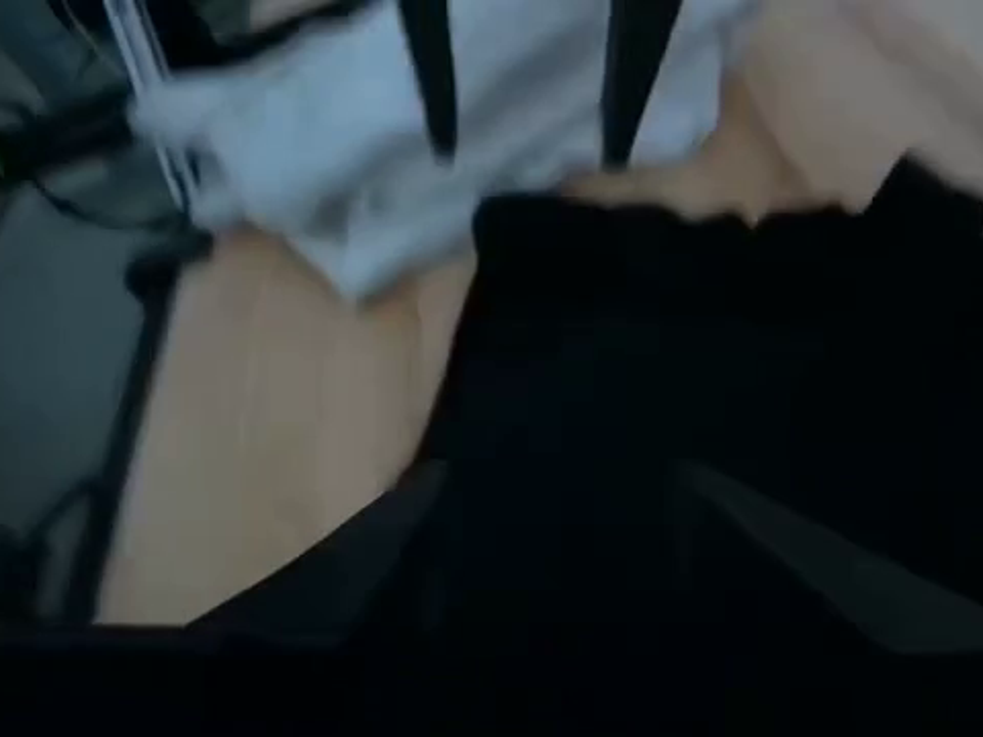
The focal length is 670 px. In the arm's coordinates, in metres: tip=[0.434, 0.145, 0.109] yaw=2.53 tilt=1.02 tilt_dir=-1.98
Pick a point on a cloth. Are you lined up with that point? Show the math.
Cloth: pixel (302, 125)
Spot straight below the gripper: (654, 654)
Gap right in the picture ≈ -0.141 m
Gap up in the picture ≈ 0.264 m
Picture right, in the arm's axes = (cos(yaw), sin(yaw)) = (cos(2.53), sin(2.53)) = (-0.819, 0.574)
Picture up, in the arm's axes = (-sin(yaw), cos(yaw)) = (-0.574, -0.819)
Move = gap right × picture right + gap up × picture up = -0.141 × (-0.819, 0.574) + 0.264 × (-0.574, -0.819) = (-0.036, -0.297) m
Target = tip + move = (0.434, 0.145) + (-0.036, -0.297) = (0.398, -0.152) m
Length of the move = √((-0.036)² + (-0.297)²) = 0.299 m
Lined up (within 0.02 m)? 0.299 ≥ 0.02, so no
